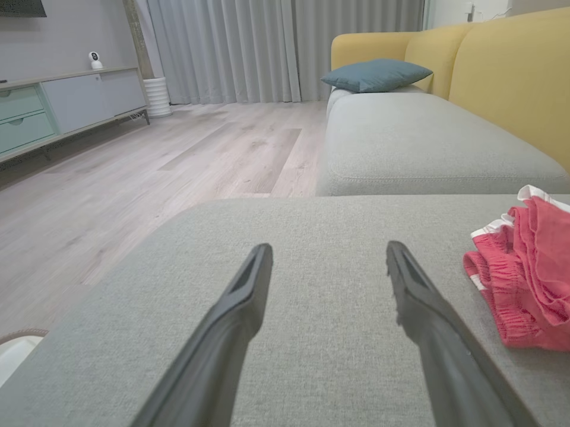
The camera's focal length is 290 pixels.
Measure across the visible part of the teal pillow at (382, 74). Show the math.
Physical size ≈ 65.8 cm
Opposite edges: (321, 79), (432, 71)
Apparent size = √((432 − 321)² + (79 − 71)²) = 111 px
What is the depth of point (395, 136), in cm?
74.2
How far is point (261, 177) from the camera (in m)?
1.487
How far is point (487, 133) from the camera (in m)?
0.779
